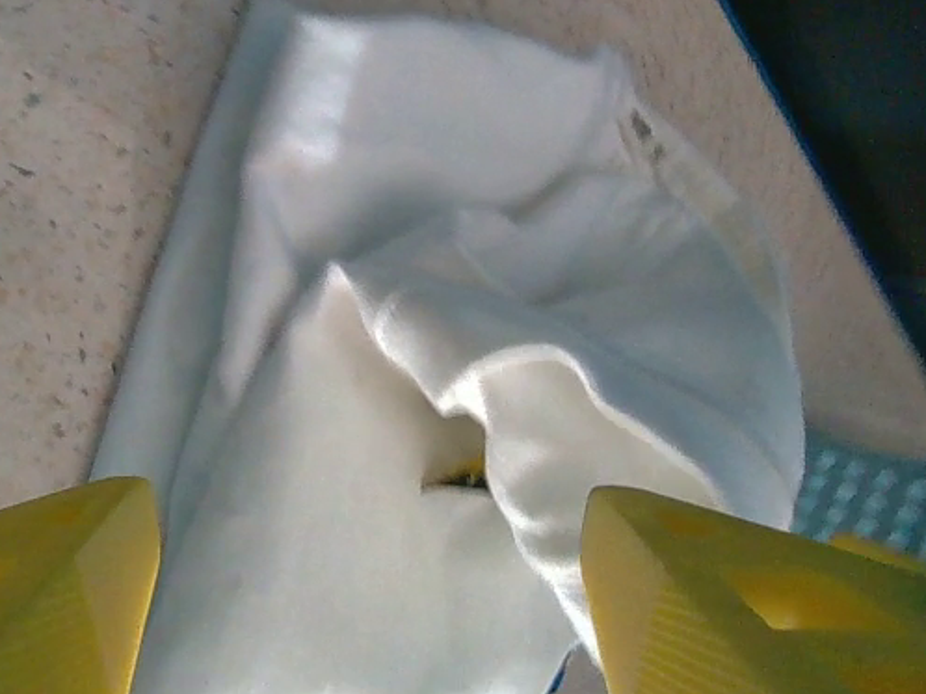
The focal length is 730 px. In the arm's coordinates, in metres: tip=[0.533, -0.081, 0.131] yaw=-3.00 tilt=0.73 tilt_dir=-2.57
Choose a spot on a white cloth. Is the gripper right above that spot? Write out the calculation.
White cloth: at (443, 242)
Where the gripper would land: (85, 325)
Error right in the picture ≈ 0.070 m
Error up in the picture ≈ 0.021 m
Picture right, in the arm's axes = (cos(yaw), sin(yaw)) = (cos(-3.00), sin(-3.00)) = (-0.990, -0.141)
Picture up, in the arm's axes = (-sin(yaw), cos(yaw)) = (0.141, -0.990)
Move = error right · picture right + error up · picture up = 0.070 · (-0.990, -0.141) + 0.021 · (0.141, -0.990) = (-0.066, -0.031) m
New position = tip + move = (0.533, -0.081) + (-0.066, -0.031) = (0.467, -0.112) m
Distance to move = √((-0.066)² + (-0.031)²) = 0.073 m
Lined up (within 0.02 m)? 0.073 ≥ 0.02, so no
